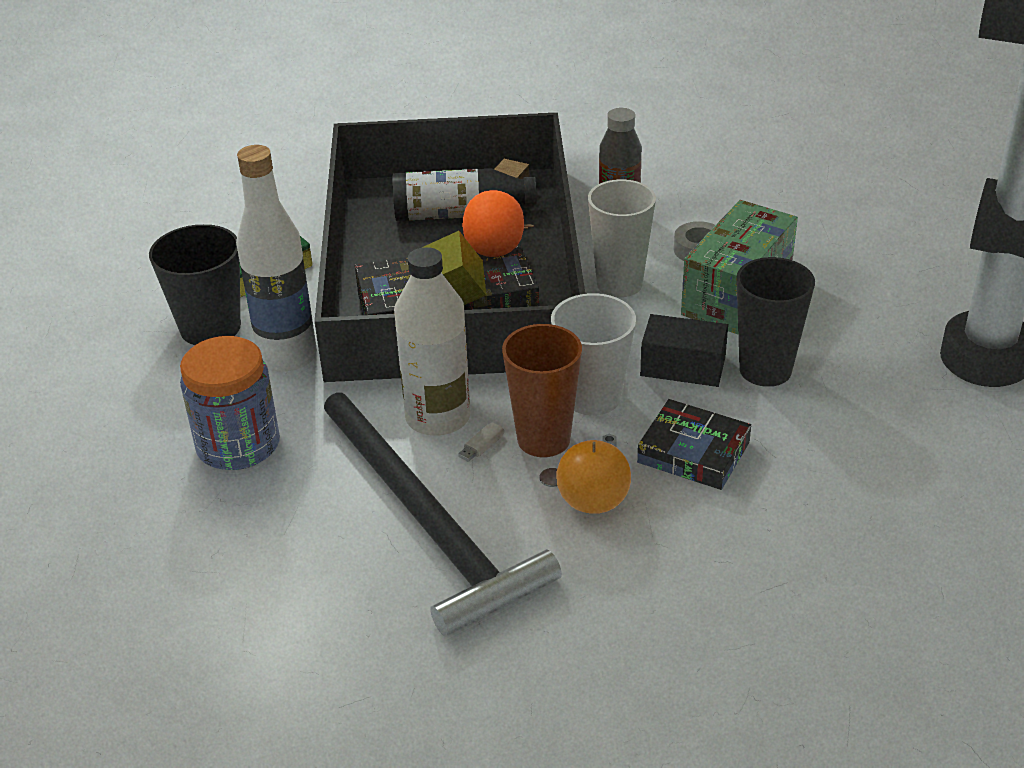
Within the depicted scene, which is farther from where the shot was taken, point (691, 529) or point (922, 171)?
point (922, 171)

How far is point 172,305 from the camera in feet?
4.59

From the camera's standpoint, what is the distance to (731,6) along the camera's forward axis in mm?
2003

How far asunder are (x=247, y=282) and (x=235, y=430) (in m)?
0.16

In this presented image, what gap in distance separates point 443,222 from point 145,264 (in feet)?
1.09

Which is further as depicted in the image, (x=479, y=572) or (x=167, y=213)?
(x=167, y=213)

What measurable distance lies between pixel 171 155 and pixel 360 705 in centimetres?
88.9

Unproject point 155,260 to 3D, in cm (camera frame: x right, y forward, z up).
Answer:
(-35.4, 139.5, 12.3)

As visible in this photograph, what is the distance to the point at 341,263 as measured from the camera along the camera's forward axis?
153.1 centimetres

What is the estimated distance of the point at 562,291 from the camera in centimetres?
148.0

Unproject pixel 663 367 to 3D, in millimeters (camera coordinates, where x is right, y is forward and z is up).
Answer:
(147, 1358, 16)

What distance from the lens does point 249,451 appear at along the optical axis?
1270 mm

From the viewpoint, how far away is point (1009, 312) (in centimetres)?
130.6

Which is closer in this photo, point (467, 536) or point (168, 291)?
point (467, 536)

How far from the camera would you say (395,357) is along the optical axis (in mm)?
1364

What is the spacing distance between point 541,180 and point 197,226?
1.406 feet

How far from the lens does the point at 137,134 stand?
1.77 meters
